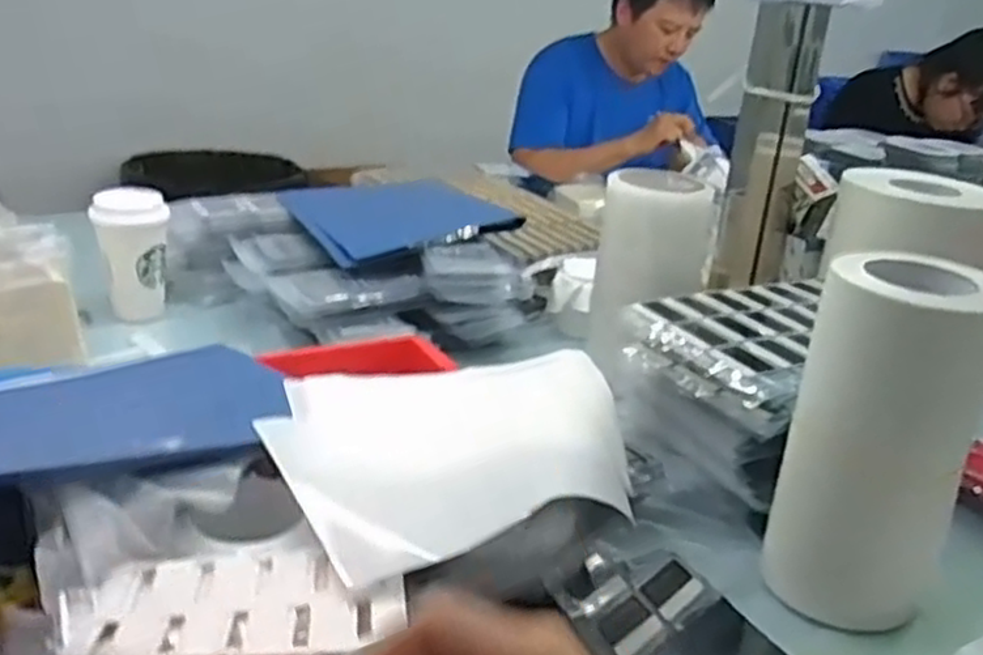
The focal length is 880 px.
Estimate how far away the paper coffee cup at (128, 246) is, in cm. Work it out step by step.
Opposite edges: (128, 186), (128, 321)
Real span: about 16.8 cm
Span in the image = 321 - 186 = 135 px
Depth = focal length * real span / span in the image = 880 * 16.8 / 135 = 109.5 cm
